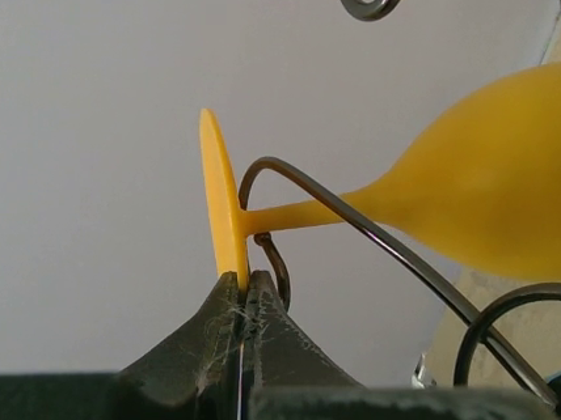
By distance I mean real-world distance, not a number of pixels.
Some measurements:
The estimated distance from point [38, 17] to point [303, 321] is 0.365 m.
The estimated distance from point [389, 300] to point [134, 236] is 0.292 m.
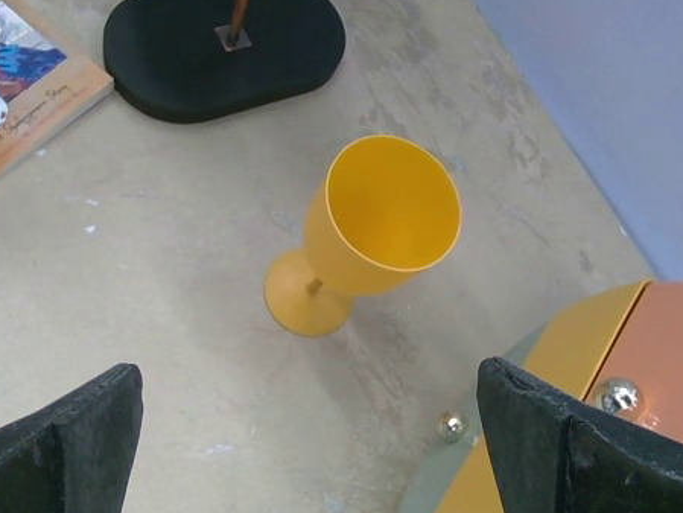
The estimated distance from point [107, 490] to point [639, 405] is 0.252 m.
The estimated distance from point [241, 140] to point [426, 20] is 0.260 m.
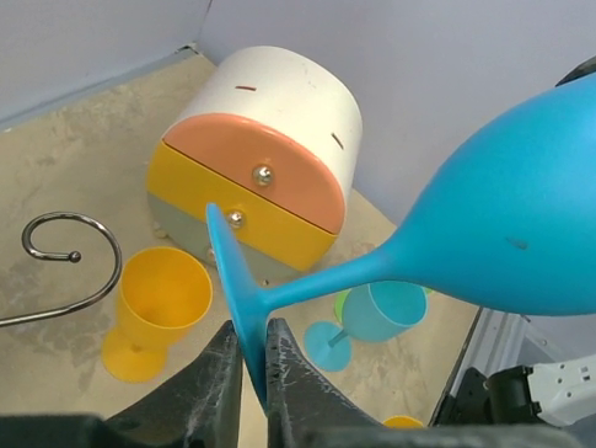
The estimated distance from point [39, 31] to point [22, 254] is 0.291 m.
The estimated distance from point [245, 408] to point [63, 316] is 0.237 m.
